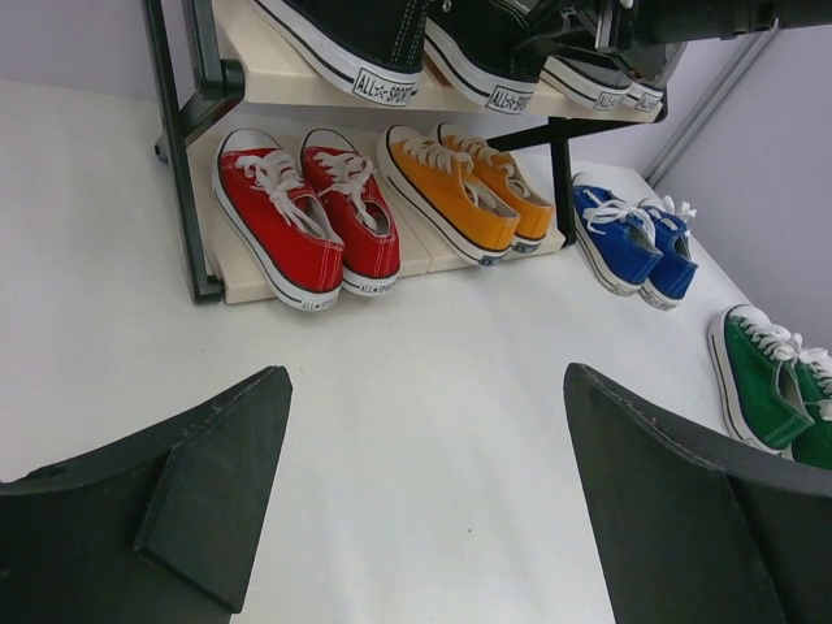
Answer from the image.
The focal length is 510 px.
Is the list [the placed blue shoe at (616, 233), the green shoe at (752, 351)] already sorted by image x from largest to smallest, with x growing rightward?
no
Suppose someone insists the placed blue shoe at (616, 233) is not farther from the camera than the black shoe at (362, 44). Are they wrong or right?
wrong
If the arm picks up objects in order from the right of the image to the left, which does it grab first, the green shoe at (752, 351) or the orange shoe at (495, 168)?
the green shoe
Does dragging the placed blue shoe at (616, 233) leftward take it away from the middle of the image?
no
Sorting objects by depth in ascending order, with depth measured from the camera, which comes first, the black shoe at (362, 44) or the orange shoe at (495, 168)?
the black shoe
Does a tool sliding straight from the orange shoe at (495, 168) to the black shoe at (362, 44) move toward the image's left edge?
yes
